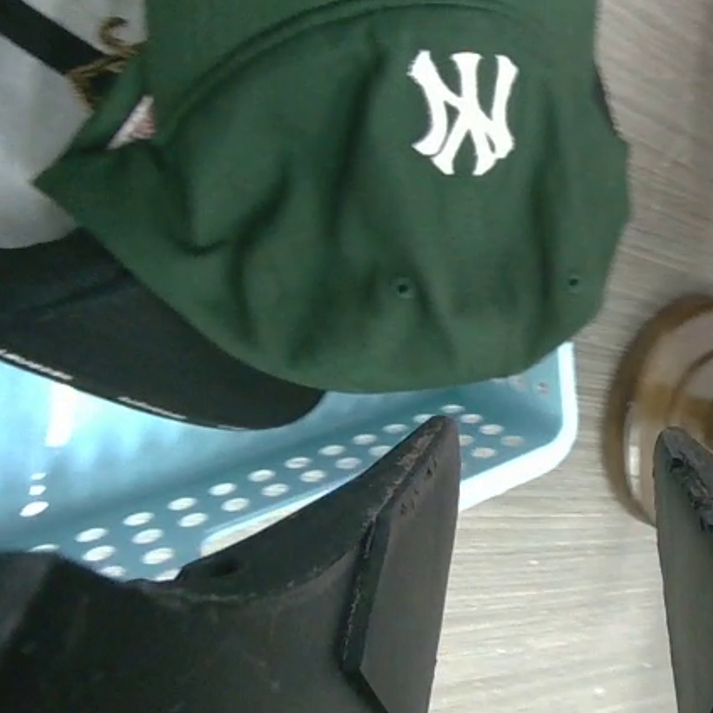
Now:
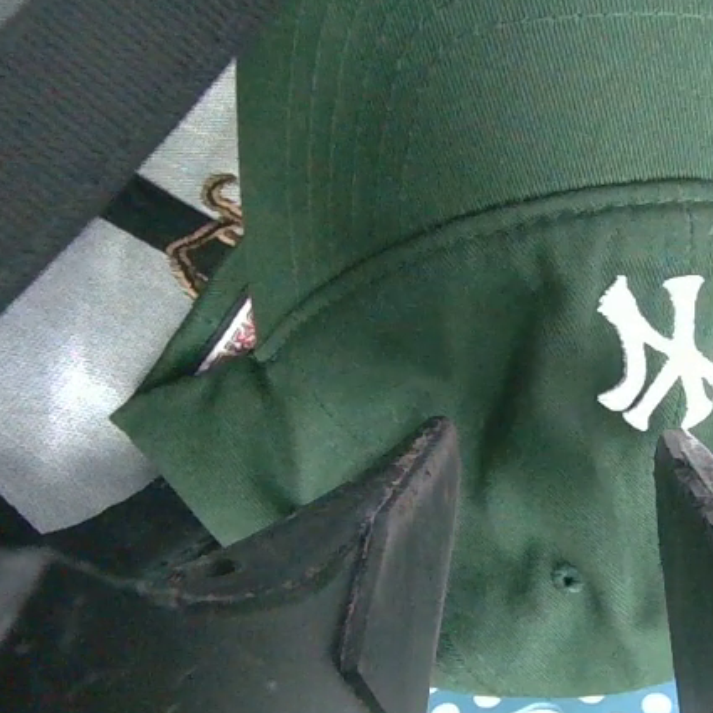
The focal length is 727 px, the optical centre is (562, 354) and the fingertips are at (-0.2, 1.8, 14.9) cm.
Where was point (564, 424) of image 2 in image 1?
[393, 163]
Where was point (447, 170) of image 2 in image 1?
out of view
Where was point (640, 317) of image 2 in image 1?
[439, 81]
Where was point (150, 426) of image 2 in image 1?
[67, 187]
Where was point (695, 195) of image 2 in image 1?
[469, 2]
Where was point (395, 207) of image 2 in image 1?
[265, 8]
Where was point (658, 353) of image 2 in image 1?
[453, 108]
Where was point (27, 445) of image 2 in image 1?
out of view
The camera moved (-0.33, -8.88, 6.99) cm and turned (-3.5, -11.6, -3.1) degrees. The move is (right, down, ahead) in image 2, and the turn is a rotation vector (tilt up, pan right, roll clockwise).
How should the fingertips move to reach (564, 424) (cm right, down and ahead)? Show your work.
Match in image 1: (393, 163)
Lens distortion: small
Without the rotation = (393, 163) rotated by (3.5, 11.6, 3.1) degrees = (553, 115)
Shift in y = 115 - 424 = -309 px
Pixels from centre = 115 - 354 = -239 px
Depth = (focal length * move down - pixels from centre * move ahead) / shift = (727 * (-8.88) - (-239) * 6.99) / (-309) = (-6455.76 - (-1670.61)) / (-309) = -4785.15 / (-309) = 15.5 cm
Right of the camera = (x - centre x) * depth / focal length = (564 - 562) * 15.5 / 727 = 0.0 cm
Down from the camera = (y - centre y) * depth / focal length = (424 - 354) * 15.5 / 727 = 1.5 cm
Offset = (right, down, depth) - fingertips = (0.0, 1.5, 15.5) - (-0.2, 1.8, 14.9) = (0.2, -0.3, 0.6) cm
Is that point where the fingertips would close? maybe
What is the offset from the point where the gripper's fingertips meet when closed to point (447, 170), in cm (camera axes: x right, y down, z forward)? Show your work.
Match in image 1: out of view, so can't triangulate
Depth by eye: about 13.8 cm
Right of the camera = (x - centre x) * depth / focal length = (447 - 562) * 13.8 / 727 = -2.2 cm
Down from the camera = (y - centre y) * depth / focal length = (170 - 354) * 13.8 / 727 = -3.5 cm
Offset = (right, down, depth) - fingertips = (-2.2, -3.5, 13.8) - (-0.2, 1.8, 14.9) = (-2.0, -5.3, -1.1) cm
Is that point where the fingertips would close? no
